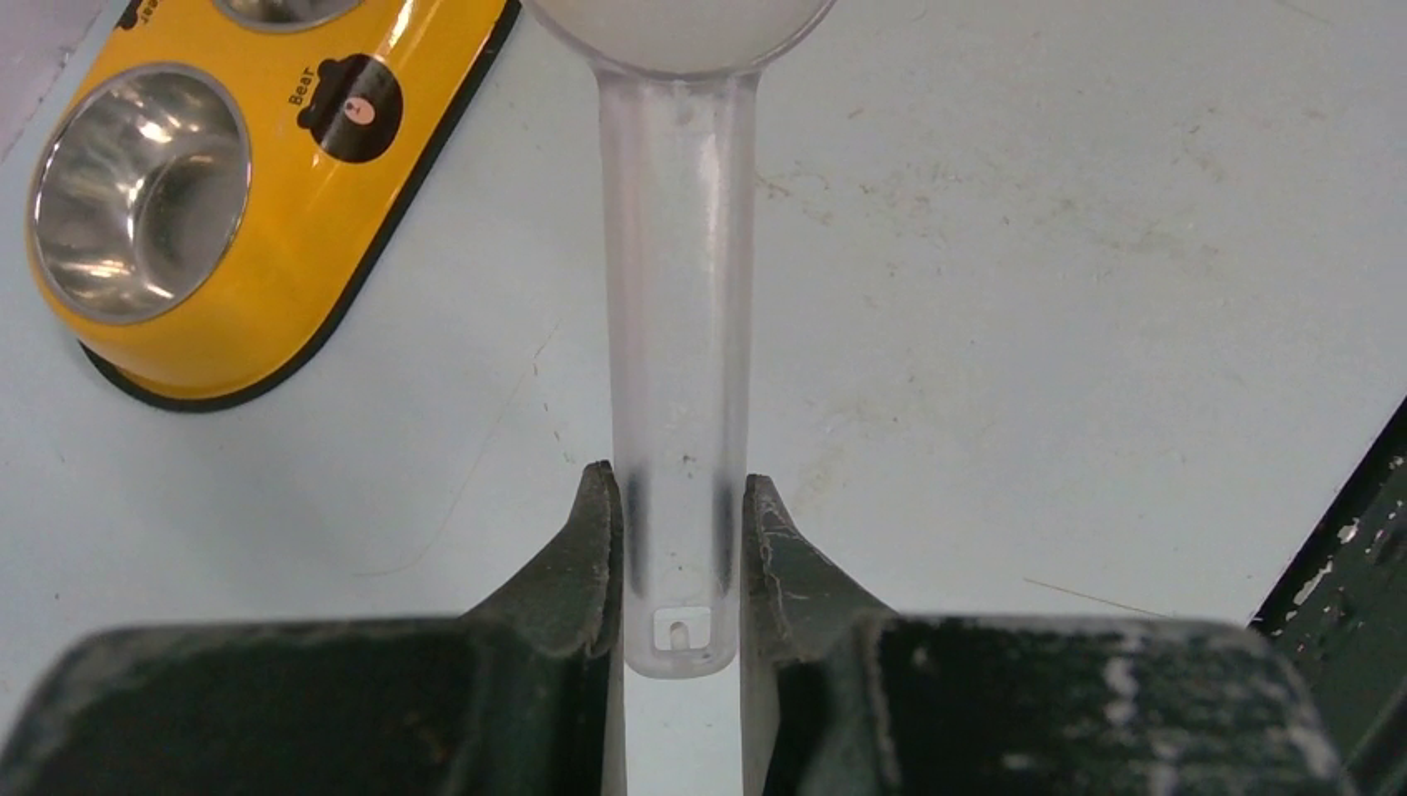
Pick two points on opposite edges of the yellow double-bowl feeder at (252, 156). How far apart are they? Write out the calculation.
Actual span ~ 18.6 cm
Endpoints: (95, 64), (388, 236)
Span in the image = sqrt((388 - 95)**2 + (236 - 64)**2) = 340 px
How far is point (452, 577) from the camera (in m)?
0.344
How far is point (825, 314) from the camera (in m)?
0.320
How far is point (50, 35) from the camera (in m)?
0.453
